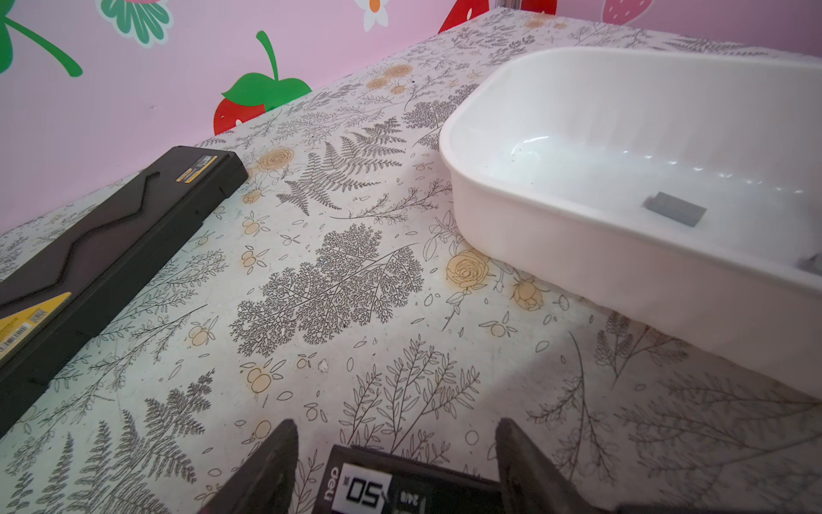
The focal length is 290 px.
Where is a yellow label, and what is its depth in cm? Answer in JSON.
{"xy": [206, 159], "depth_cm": 27.4}
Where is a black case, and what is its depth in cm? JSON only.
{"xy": [107, 255], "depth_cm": 21.4}
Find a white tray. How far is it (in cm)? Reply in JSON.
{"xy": [586, 129], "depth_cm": 22.8}
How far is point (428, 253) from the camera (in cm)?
20.5
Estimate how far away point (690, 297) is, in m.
0.12
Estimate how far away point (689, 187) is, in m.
0.20
